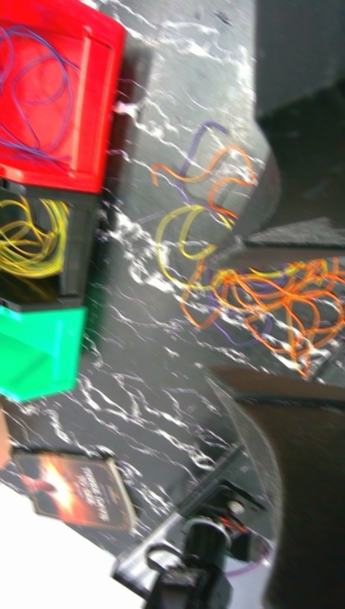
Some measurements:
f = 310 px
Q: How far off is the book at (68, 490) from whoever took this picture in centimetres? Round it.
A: 53
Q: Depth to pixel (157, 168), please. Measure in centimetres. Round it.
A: 28
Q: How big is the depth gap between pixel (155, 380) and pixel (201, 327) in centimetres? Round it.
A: 5
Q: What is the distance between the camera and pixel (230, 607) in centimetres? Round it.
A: 55
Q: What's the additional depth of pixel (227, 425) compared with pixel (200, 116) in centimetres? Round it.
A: 13
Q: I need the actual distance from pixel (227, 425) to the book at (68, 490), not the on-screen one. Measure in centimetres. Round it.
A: 34
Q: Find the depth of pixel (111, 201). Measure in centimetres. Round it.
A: 31
